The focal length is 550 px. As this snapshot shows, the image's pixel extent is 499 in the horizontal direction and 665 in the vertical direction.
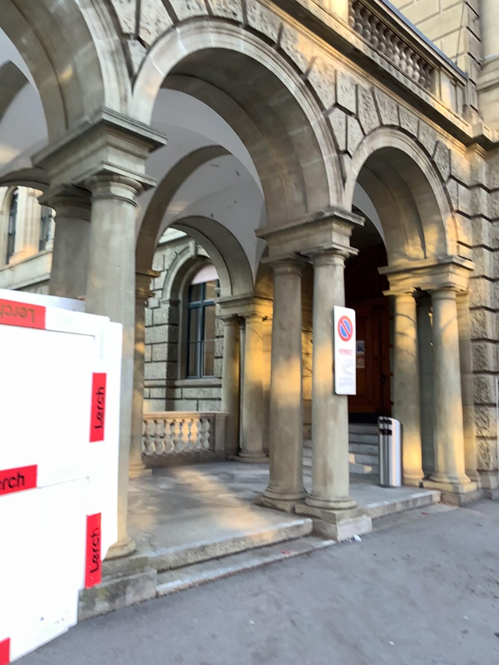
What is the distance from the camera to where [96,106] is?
4.56m

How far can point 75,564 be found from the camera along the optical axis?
12.5ft

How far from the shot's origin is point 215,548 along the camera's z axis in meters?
4.86

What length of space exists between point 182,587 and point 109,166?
339cm

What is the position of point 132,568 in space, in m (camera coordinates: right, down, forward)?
(-0.87, 1.84, 4.17)

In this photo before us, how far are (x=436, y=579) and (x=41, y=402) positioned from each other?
3454 mm

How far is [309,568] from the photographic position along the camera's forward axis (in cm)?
482

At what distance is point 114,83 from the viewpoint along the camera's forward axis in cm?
456

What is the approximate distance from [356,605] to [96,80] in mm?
4587

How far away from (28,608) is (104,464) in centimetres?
101

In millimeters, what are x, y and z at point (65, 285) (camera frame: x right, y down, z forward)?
(-1589, -342, 4789)

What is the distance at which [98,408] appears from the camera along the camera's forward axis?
4.00 m

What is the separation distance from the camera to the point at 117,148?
450 centimetres

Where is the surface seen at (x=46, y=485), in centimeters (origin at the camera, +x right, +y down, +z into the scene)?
(-129, 103, 355)

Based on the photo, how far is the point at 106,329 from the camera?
4094 millimetres

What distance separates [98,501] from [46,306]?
4.81 feet

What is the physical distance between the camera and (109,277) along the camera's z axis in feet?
14.3
